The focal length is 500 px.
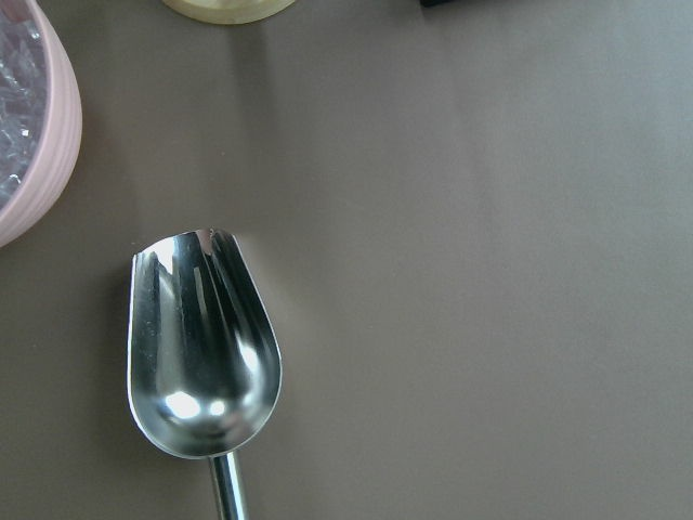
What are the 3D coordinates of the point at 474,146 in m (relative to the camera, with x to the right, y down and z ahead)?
(0.090, -0.079, 0.356)

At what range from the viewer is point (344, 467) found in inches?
13.72

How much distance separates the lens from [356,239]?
35.4 centimetres

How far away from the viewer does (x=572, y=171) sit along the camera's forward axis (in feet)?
1.165

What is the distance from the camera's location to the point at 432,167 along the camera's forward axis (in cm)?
35.5

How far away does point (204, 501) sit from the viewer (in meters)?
0.347

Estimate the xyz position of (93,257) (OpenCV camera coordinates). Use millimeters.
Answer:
(-179, -1, 353)

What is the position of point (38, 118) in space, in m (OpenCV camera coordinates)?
(-0.185, -0.083, 0.298)

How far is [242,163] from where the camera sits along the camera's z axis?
35.5cm

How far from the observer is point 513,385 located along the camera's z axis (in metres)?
0.350

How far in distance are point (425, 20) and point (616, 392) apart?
0.297 meters

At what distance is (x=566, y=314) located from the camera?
0.352 meters

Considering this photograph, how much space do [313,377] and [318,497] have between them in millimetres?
83

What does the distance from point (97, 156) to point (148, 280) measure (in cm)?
10.0

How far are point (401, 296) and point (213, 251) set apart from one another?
134mm

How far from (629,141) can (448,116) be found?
130 mm

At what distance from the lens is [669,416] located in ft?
1.148

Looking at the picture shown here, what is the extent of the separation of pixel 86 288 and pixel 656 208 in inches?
16.04
